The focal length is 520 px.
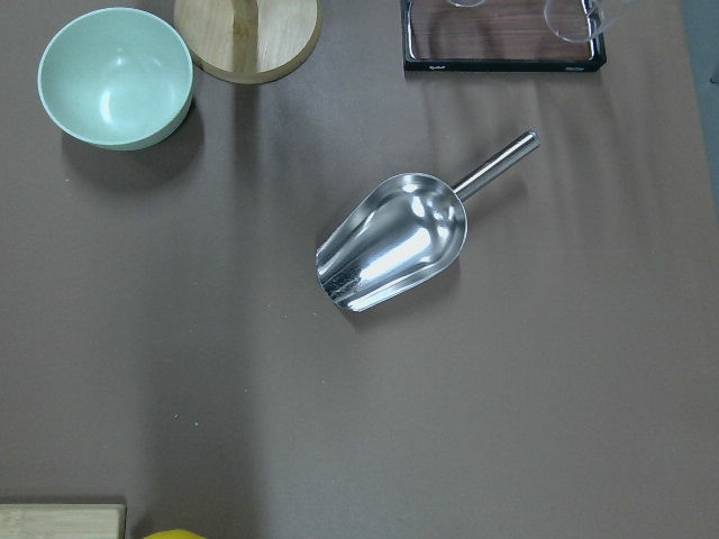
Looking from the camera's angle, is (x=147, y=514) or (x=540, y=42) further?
(x=540, y=42)

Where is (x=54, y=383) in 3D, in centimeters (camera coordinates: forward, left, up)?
(46.3, 27.3, -10.3)

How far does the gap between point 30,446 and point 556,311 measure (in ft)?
1.619

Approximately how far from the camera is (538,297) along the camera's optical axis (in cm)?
50.5

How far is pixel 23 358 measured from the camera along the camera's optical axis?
46.5cm

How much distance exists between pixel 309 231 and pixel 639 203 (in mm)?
336

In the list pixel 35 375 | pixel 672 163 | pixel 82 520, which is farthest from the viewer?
pixel 672 163

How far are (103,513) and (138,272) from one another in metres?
0.208

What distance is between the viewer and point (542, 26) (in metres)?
0.554

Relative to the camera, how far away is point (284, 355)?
48.0 centimetres

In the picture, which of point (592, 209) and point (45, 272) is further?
point (592, 209)

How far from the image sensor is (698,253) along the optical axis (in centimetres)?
52.3

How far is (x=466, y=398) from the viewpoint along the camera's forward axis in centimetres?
48.2

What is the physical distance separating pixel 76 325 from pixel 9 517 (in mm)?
164

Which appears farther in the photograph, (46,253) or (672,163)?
(672,163)

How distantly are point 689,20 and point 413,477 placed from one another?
2.021ft

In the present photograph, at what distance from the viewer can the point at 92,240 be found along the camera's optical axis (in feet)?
1.601

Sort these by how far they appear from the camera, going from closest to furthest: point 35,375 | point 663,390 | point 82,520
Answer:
point 82,520 → point 35,375 → point 663,390

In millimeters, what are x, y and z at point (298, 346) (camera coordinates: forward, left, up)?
(482, 58, -73)

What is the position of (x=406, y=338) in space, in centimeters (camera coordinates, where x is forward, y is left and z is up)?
(48.9, -4.3, -6.7)

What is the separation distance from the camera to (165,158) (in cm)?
50.8

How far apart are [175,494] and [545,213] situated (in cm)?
43.4

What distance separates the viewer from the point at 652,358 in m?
0.500
